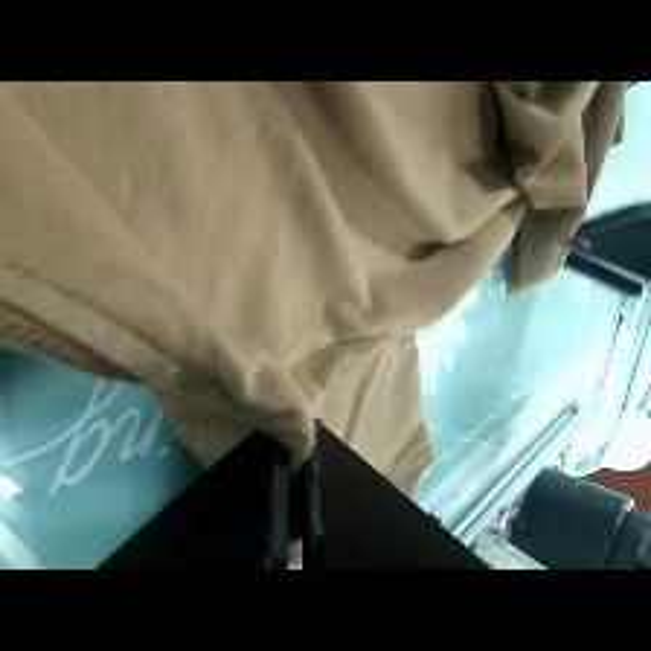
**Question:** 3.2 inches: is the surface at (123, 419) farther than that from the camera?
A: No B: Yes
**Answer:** B

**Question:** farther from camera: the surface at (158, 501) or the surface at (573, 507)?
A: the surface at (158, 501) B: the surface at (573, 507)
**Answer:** B

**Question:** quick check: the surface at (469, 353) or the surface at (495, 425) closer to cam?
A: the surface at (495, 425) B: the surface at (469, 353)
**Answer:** B

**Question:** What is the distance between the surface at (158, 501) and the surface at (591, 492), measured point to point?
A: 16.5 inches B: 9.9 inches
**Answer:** A

